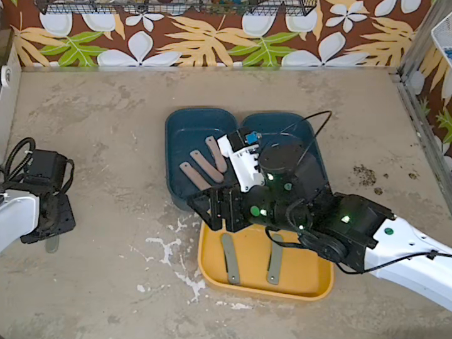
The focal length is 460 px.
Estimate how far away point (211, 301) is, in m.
0.86
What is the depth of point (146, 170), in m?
1.03
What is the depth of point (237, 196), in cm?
67.2
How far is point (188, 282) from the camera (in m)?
0.88
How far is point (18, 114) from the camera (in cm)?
113.4
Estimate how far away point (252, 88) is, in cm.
120.4
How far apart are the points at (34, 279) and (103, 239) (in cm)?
14.8
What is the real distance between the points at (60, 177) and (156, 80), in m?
0.49
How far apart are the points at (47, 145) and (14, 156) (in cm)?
24.1
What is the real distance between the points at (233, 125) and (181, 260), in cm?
31.5
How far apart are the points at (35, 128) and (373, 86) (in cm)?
88.2
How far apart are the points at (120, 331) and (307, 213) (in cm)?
44.4
